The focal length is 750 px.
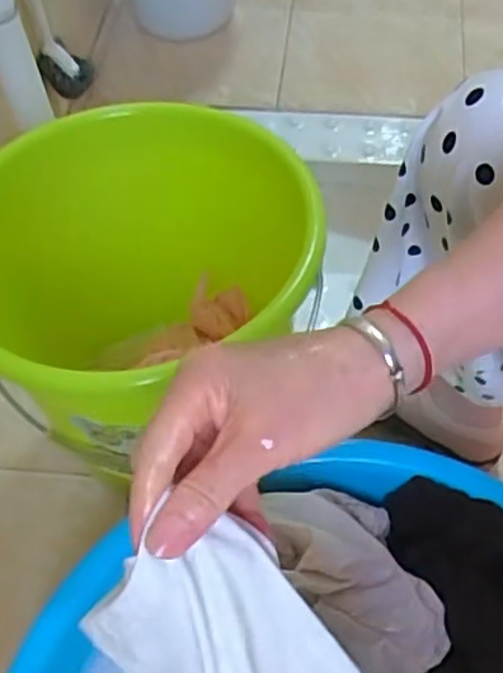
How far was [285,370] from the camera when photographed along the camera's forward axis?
30.0 cm

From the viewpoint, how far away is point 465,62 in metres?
1.294

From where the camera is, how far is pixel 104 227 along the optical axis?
78.6cm

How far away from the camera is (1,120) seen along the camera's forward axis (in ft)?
3.054

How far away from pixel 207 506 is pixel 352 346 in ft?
0.287

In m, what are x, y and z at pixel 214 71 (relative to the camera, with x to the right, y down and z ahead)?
(-0.064, -0.462, 1.313)

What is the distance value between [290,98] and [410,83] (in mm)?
205

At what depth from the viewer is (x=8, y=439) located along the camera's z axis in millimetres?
861

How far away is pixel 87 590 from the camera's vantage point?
0.600 meters

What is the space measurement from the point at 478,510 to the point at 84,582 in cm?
32.2

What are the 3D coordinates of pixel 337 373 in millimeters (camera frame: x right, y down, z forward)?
(35, 15, 299)

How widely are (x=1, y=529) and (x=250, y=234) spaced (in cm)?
40.5

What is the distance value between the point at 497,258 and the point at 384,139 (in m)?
0.849

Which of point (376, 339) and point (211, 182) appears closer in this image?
point (376, 339)

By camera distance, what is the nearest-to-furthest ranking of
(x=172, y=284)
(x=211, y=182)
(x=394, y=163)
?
(x=211, y=182)
(x=172, y=284)
(x=394, y=163)

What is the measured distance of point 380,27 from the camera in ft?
3.831

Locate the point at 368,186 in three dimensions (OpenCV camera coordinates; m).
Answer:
(0.182, -0.232, 1.144)

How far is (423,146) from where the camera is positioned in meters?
0.468

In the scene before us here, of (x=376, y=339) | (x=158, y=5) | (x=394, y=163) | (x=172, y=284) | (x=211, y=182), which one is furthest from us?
(x=158, y=5)

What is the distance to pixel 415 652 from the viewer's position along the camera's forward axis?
58.5cm

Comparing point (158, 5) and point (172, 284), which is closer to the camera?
point (172, 284)

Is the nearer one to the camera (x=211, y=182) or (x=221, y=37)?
(x=211, y=182)

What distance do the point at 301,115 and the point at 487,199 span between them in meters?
0.795
